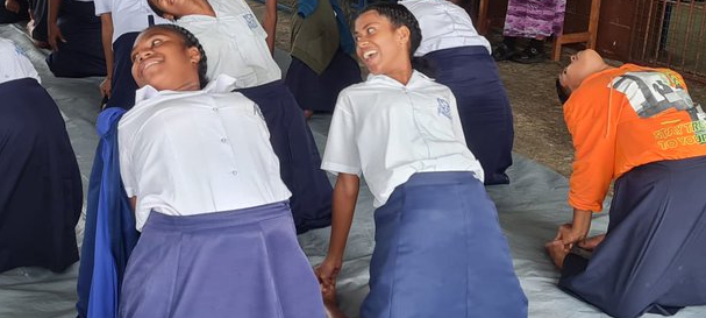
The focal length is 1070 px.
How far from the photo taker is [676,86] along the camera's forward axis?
13.1 feet

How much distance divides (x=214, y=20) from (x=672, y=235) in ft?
7.02

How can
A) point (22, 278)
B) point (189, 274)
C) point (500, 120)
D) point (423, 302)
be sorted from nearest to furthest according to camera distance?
1. point (189, 274)
2. point (423, 302)
3. point (22, 278)
4. point (500, 120)

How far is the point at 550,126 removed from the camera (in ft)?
21.4

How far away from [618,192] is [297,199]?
144 cm

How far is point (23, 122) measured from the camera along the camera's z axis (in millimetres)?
4127

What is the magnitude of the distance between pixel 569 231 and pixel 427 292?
1.19m

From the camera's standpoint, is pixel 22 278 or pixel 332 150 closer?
pixel 332 150

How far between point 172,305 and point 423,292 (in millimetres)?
875

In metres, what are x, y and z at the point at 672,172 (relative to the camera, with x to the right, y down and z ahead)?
(1.16, 0.05, 3.95)

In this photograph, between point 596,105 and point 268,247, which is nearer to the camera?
point 268,247

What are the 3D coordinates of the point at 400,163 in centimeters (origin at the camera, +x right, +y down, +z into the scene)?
(15, 1, 343)

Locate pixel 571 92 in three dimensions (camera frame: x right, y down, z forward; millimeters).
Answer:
(854, -260, 4207)

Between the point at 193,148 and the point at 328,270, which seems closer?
the point at 193,148

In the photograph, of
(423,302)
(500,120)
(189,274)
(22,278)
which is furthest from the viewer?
(500,120)

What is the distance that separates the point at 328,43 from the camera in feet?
20.0

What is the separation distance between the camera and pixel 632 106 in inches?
155

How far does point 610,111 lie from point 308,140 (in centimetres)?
146

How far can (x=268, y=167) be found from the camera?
10.2 ft

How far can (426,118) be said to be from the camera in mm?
3516

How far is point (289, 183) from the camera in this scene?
15.7 feet

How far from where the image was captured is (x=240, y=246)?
2956 mm

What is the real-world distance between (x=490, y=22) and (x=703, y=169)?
5.01 m
